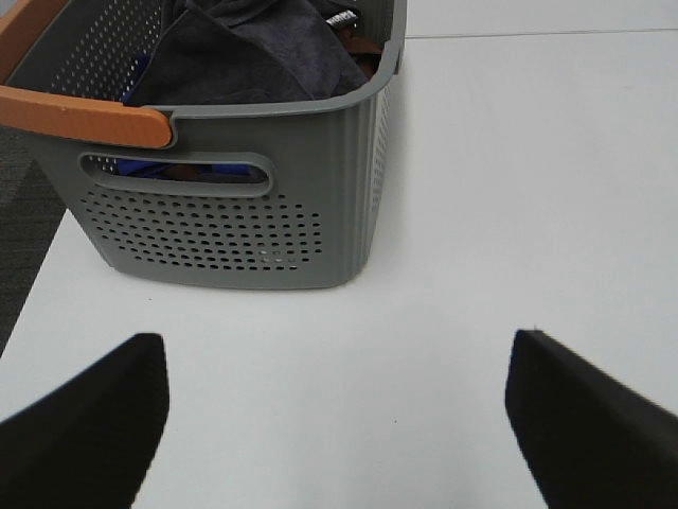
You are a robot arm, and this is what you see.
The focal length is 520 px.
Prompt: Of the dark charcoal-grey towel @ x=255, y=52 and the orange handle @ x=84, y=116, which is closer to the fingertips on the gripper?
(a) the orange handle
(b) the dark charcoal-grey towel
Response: (a)

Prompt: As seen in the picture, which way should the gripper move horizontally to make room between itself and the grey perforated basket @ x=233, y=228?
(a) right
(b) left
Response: (a)

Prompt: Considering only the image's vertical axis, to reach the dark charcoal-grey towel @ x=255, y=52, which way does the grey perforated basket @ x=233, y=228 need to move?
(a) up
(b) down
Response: (a)

